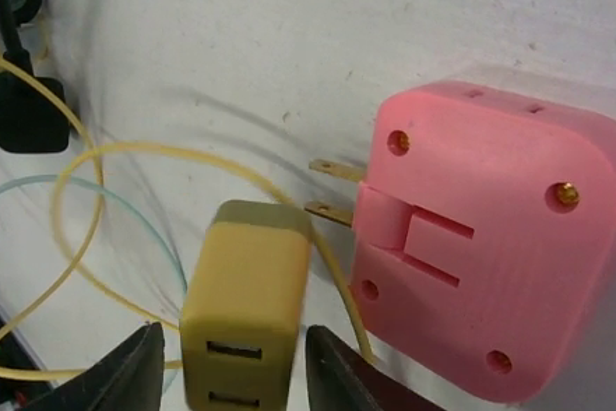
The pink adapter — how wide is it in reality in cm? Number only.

5.5

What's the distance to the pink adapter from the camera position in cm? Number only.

10.9

